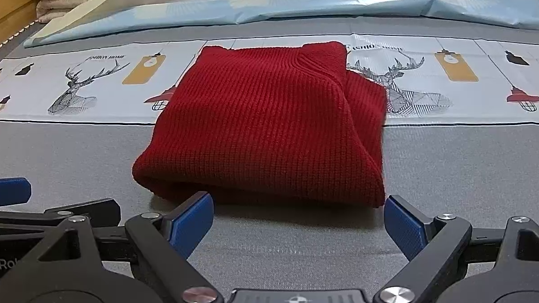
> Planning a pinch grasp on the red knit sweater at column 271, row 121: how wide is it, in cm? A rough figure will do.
The red knit sweater at column 271, row 121: about 27 centimeters.
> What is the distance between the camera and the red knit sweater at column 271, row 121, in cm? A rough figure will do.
It's roughly 33 centimeters from the lens.
